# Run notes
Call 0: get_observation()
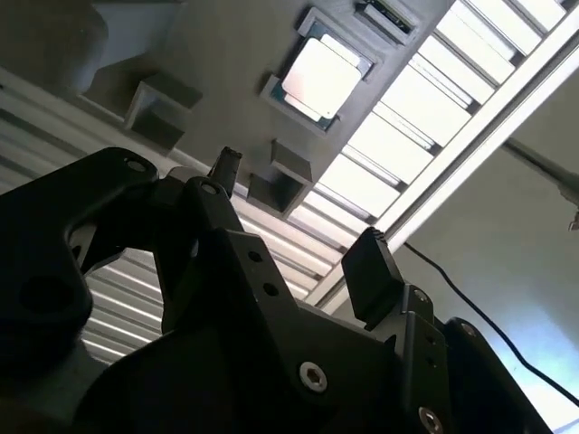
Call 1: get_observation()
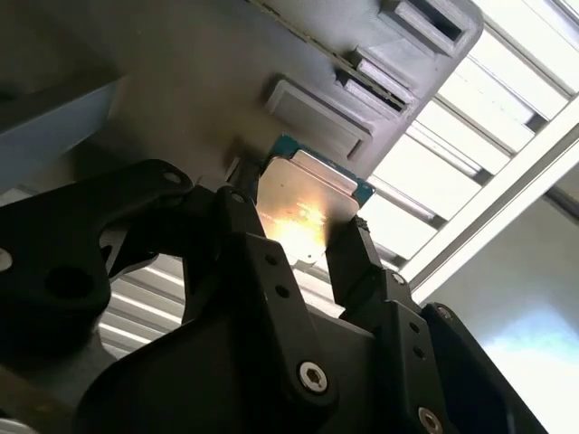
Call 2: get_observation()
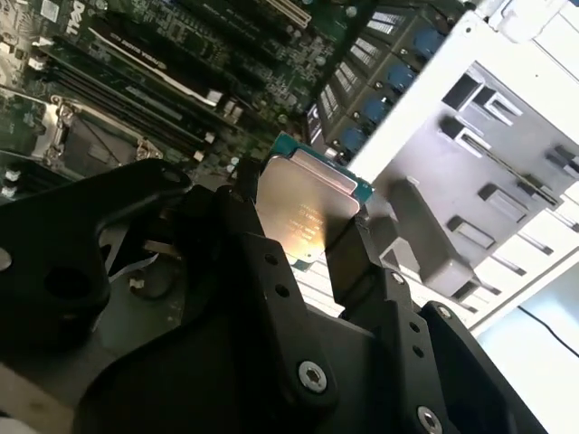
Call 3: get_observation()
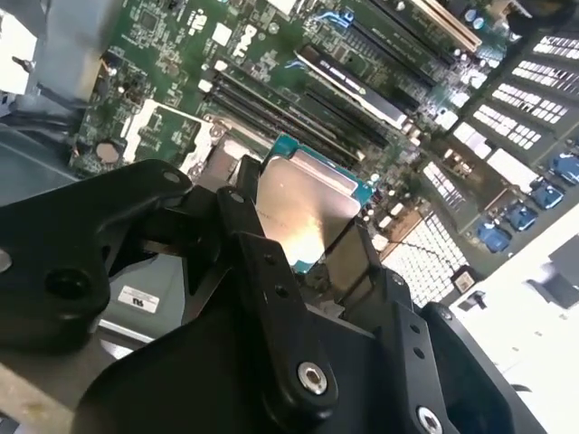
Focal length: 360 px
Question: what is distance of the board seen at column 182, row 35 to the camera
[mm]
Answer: 287 millimetres

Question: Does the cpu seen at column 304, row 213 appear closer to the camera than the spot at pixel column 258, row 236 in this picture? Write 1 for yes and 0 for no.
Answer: 0

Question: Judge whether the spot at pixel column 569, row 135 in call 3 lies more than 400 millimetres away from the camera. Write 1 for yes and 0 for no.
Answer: 0

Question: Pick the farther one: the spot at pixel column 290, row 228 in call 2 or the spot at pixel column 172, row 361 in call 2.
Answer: the spot at pixel column 290, row 228 in call 2

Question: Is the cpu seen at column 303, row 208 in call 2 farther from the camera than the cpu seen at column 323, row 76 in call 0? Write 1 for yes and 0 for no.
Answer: 0

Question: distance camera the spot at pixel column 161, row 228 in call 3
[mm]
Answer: 97 millimetres

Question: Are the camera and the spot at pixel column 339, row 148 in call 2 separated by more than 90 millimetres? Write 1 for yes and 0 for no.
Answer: 1

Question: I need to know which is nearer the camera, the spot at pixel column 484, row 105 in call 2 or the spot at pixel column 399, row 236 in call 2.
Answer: the spot at pixel column 484, row 105 in call 2

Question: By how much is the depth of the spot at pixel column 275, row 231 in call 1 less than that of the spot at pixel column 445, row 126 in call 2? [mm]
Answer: 194 millimetres

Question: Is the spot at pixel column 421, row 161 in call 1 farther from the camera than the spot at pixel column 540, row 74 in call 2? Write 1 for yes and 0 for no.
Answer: 0

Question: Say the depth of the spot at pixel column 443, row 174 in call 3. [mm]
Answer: 304 millimetres

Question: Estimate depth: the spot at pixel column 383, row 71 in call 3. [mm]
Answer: 299 millimetres

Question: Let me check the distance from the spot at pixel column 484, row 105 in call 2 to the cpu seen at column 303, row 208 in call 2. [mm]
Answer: 250 millimetres

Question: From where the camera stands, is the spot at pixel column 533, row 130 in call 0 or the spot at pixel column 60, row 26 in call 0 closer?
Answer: the spot at pixel column 60, row 26 in call 0

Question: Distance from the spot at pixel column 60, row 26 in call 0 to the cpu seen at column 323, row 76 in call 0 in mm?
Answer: 158 millimetres

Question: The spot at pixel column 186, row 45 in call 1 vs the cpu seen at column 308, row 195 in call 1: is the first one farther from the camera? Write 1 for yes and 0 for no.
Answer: 1

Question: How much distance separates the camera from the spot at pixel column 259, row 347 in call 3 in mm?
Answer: 67 millimetres

